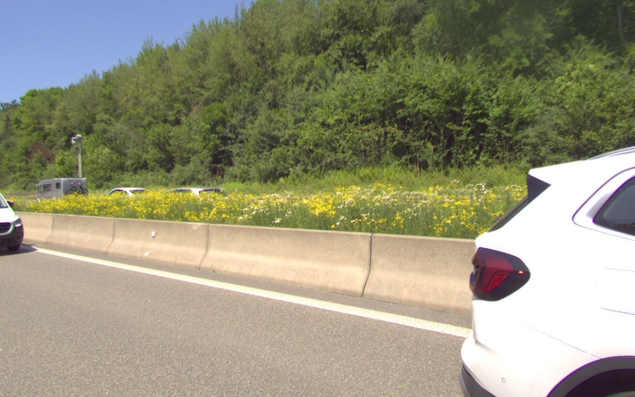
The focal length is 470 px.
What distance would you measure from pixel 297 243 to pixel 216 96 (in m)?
56.1

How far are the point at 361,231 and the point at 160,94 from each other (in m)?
60.4

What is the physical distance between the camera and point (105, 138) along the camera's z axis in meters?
72.0

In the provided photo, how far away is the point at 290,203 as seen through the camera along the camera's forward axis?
28.4 feet

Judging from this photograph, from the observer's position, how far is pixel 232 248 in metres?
8.10

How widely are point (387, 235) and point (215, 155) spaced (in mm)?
47484

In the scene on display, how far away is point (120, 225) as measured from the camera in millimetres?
10499

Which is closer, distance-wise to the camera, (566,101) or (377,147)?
(566,101)

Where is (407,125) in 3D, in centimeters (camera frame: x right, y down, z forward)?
(761, -600, 4017)

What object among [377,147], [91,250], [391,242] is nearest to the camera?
[391,242]

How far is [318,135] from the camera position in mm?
39009

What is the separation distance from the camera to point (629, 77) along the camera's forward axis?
27.5 meters

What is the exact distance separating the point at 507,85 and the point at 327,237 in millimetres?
30626

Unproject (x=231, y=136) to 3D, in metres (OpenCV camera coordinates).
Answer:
(-9.38, -6.62, 50.80)

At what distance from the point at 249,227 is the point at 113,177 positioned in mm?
62709

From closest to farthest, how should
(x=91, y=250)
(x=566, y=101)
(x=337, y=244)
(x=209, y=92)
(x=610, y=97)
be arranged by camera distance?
(x=337, y=244), (x=91, y=250), (x=610, y=97), (x=566, y=101), (x=209, y=92)

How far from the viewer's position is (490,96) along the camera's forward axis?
33115 millimetres

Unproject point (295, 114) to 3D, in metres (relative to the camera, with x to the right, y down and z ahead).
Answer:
(-2.10, -7.55, 43.04)

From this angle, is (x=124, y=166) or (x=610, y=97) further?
(x=124, y=166)

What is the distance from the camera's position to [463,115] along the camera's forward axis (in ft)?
109

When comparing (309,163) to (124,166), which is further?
(124,166)

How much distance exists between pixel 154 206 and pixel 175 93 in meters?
55.6

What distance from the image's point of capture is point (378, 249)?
248 inches
